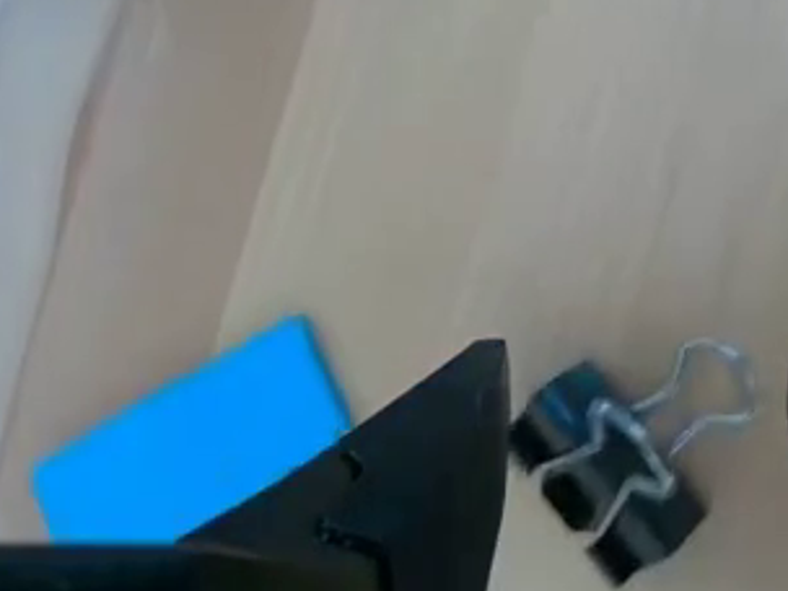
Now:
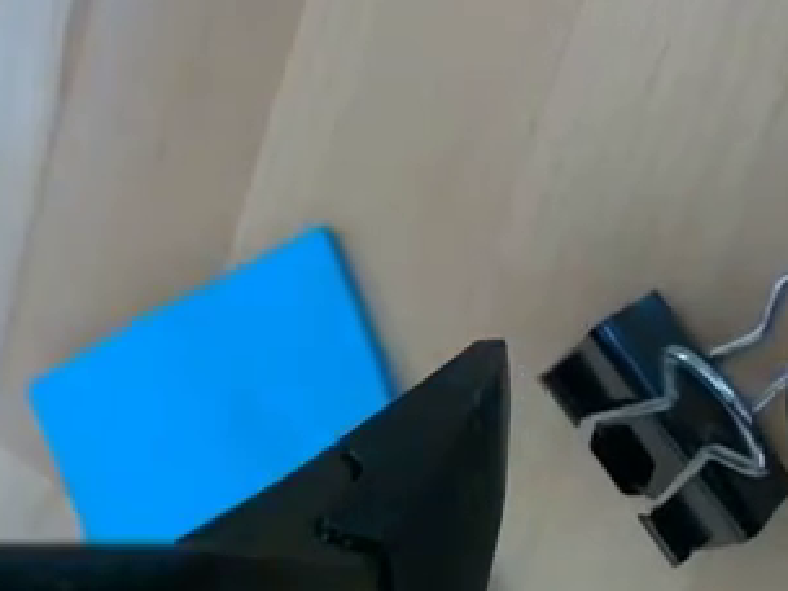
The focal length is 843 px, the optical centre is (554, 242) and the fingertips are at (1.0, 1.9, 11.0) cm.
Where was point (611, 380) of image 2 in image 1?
[553, 434]
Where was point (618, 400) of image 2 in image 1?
[559, 450]
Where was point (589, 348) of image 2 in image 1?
[536, 408]
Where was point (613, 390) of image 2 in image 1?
[555, 442]
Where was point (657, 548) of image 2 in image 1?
[600, 575]
